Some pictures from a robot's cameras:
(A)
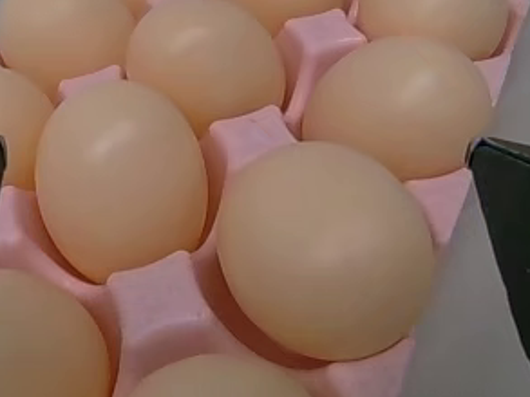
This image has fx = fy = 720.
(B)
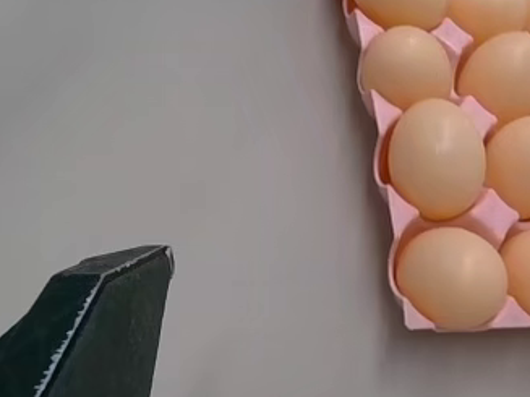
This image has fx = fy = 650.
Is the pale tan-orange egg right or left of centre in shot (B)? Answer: right
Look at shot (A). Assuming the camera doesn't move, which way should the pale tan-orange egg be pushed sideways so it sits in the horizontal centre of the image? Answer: right
